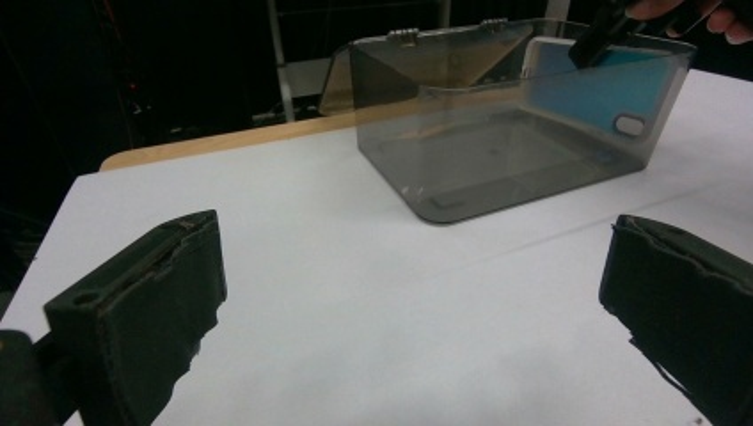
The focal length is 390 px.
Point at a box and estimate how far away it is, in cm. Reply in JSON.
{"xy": [494, 128], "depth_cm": 24.4}
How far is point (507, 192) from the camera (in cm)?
27.9
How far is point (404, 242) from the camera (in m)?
0.263
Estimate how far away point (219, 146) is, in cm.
43.9
